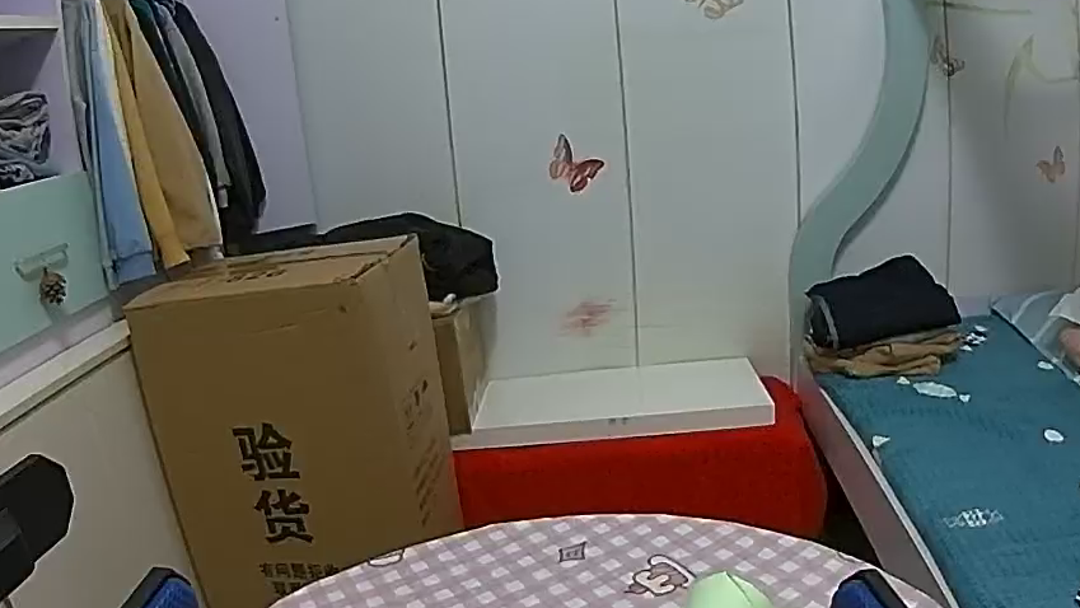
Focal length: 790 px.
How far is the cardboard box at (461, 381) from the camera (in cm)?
169.8
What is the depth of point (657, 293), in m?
1.84
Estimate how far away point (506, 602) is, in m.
0.57
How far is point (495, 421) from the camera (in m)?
1.68
